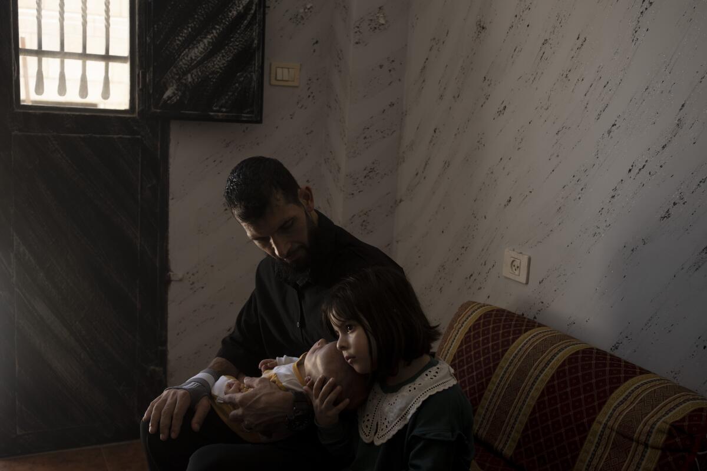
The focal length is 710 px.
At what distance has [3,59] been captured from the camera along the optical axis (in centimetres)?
248

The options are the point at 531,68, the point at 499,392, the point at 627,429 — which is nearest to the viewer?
the point at 627,429

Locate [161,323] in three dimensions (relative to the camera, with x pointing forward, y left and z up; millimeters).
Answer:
(2885, 781, -358)

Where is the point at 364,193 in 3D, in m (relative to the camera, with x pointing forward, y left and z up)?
(2.91, -0.04, 0.17)

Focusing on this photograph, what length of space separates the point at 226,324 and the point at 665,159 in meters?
1.91

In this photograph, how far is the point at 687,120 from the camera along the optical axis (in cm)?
161

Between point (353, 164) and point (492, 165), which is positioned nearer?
point (492, 165)

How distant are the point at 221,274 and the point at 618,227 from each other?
167 centimetres

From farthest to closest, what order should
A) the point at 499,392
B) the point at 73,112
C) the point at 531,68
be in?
the point at 73,112 > the point at 531,68 > the point at 499,392

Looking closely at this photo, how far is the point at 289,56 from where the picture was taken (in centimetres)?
289

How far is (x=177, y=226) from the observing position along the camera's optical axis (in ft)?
9.32

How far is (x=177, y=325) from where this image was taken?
2912 millimetres

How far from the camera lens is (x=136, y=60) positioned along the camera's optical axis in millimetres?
2633

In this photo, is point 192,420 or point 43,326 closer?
point 192,420

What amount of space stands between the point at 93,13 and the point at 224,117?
1.94ft

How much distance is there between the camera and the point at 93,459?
277 centimetres

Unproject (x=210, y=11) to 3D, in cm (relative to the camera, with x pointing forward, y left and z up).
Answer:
(267, 54, 84)

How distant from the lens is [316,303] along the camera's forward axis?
185 centimetres

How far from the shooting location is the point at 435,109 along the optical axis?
2656 mm

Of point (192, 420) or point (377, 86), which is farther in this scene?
point (377, 86)

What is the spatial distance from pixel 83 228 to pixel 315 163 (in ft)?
3.16

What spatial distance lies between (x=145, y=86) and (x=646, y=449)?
208 centimetres

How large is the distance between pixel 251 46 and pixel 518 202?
1235 mm
